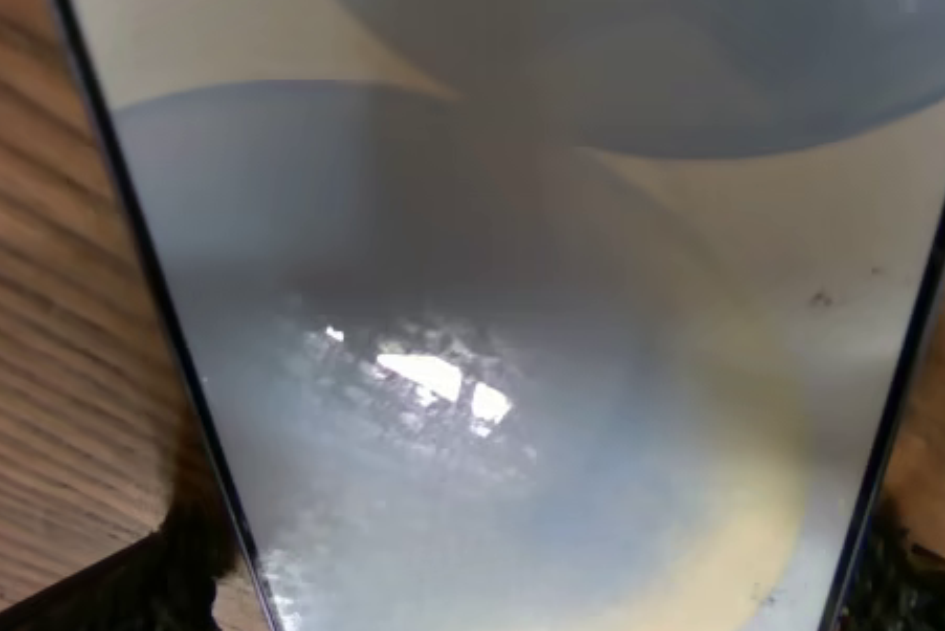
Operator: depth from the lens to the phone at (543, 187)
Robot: 6.7 cm
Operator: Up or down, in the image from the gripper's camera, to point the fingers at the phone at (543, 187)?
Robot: up
